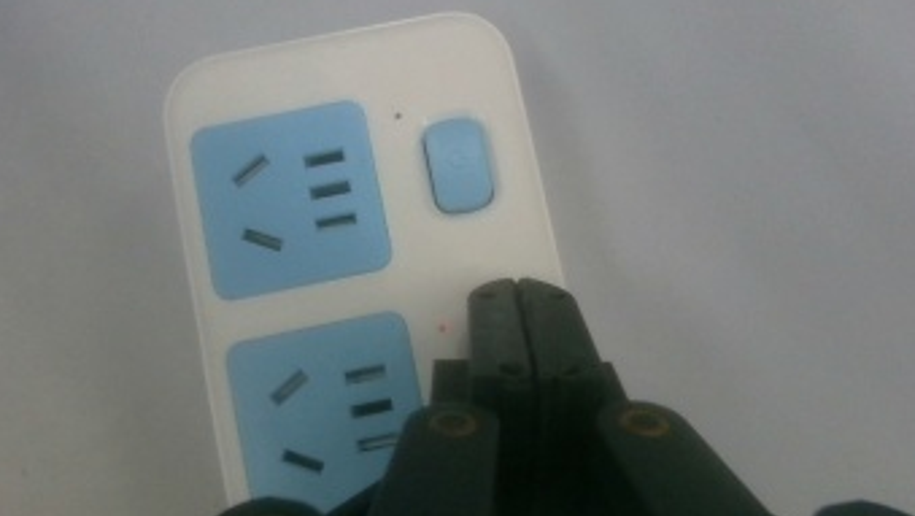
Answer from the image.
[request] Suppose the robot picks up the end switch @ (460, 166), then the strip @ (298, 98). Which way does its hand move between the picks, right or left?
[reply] left
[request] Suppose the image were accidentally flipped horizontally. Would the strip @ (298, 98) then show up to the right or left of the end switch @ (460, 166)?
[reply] right
